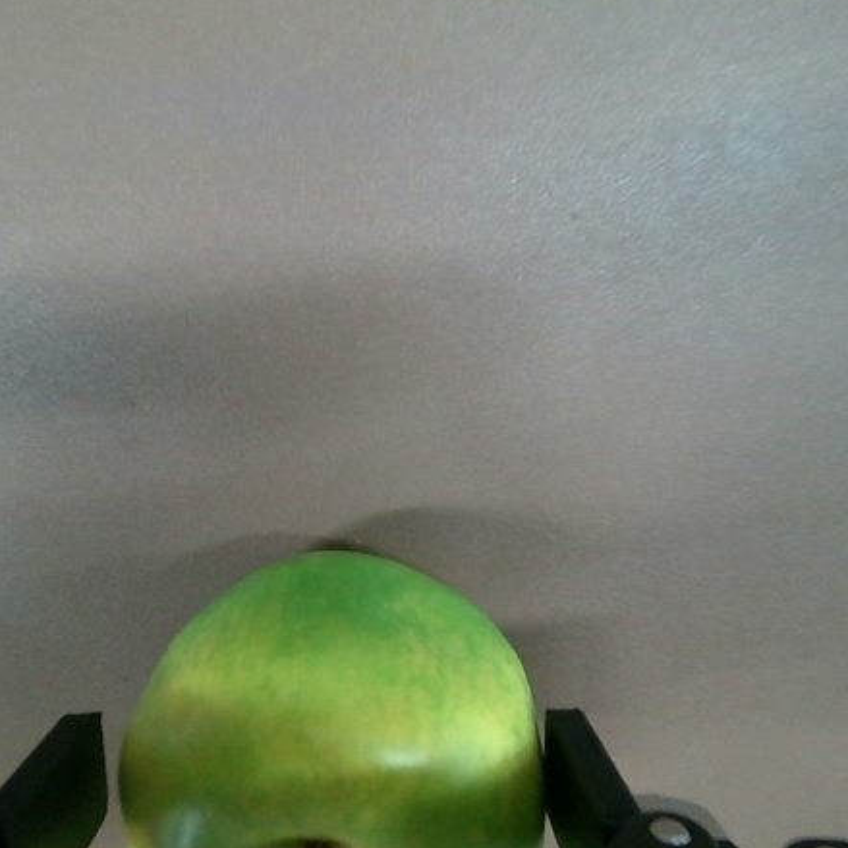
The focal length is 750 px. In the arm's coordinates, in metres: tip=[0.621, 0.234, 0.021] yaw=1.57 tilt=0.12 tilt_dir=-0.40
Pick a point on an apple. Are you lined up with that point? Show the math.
Apple: pixel (331, 740)
Spot straight below the gripper: (324, 725)
Gap right in the picture: about 0.006 m
Gap up in the picture: about 0.022 m
Picture right, in the arm's axes = (cos(yaw), sin(yaw)) = (cos(1.57), sin(1.57)) = (0.001, 1.000)
Picture up, in the arm's axes = (-sin(yaw), cos(yaw)) = (-1.000, 0.001)
Move = gap right * picture right + gap up * picture up = 0.006 * (0.001, 1.000) + 0.022 * (-1.000, 0.001) = (-0.022, 0.006) m
New position = tip + move = (0.621, 0.234) + (-0.022, 0.006) = (0.599, 0.240) m
Distance to move = sqrt((-0.022)^2 + 0.006^2) = 0.023 m
Lined up (within 0.02 m)? 0.023 >= 0.02, so no
